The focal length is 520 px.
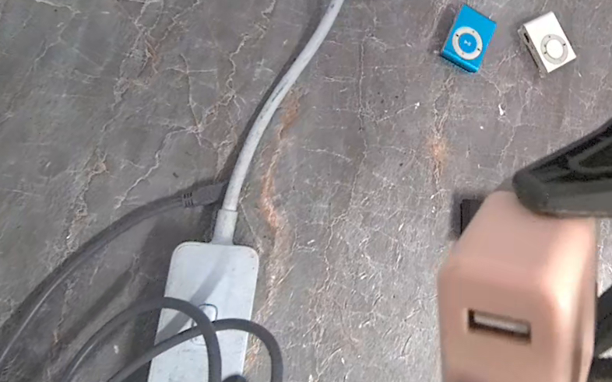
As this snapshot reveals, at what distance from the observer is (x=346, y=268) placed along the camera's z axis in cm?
33.7

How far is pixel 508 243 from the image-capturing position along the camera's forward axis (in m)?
0.10

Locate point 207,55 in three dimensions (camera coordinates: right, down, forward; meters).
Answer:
(-0.058, -0.081, 0.347)

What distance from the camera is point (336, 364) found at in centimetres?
33.2

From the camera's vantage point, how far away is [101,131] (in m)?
0.34

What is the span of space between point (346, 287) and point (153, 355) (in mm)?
105

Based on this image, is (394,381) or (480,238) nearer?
(480,238)

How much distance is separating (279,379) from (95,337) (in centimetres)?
10.0

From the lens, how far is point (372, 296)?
335 mm

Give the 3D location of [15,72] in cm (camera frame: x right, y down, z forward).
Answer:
(-15.6, -6.6, 34.2)

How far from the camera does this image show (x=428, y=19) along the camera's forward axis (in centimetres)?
35.4

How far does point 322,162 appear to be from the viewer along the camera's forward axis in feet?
1.12

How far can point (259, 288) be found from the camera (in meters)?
0.34

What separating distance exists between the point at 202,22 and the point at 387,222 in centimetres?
16.7

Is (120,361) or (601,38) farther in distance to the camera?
(601,38)

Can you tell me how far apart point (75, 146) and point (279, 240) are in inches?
4.85

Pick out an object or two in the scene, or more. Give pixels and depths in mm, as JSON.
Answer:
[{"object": "desk", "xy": [96, 64], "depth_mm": 344}]

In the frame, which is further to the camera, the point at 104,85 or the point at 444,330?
the point at 104,85
